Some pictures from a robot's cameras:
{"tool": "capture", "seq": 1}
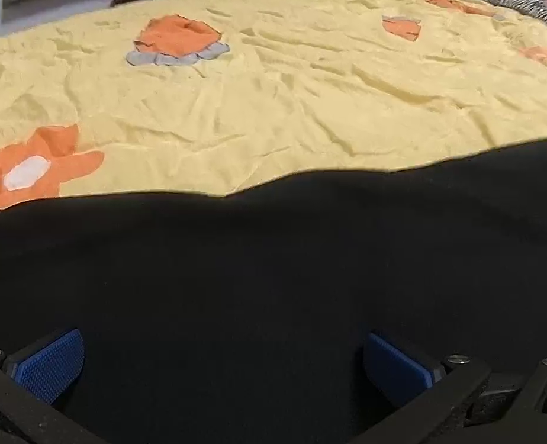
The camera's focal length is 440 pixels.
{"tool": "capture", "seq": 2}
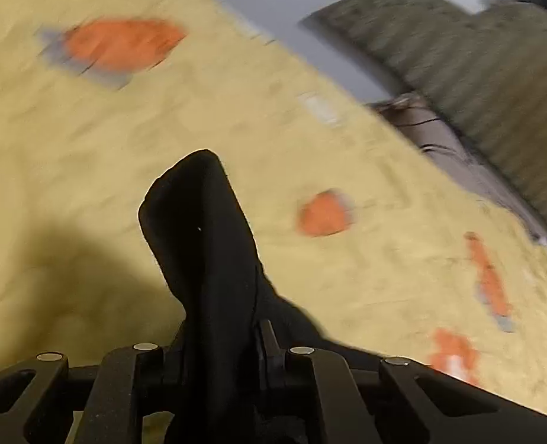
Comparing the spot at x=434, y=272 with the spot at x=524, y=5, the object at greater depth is the spot at x=524, y=5.
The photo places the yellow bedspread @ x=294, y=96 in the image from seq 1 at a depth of 30.9 centimeters.
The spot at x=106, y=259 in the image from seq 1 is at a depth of 15.9 centimeters.
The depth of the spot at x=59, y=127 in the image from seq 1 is 27.4 centimeters.
